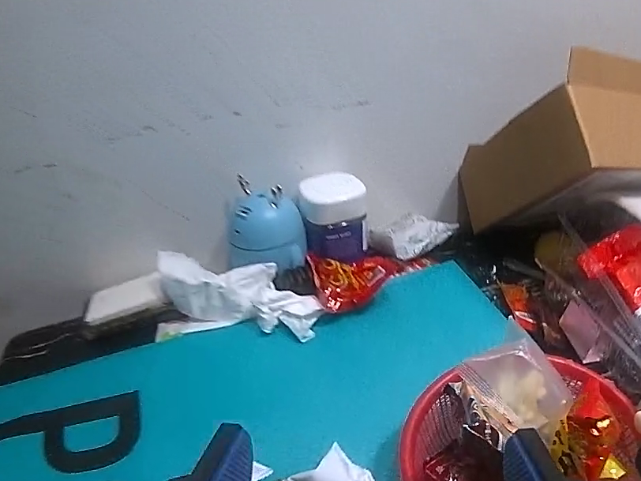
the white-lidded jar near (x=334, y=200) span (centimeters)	9.8
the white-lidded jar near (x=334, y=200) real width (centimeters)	6.8
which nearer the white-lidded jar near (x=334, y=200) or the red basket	red basket
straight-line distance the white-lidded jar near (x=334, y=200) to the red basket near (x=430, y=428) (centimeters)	27.1
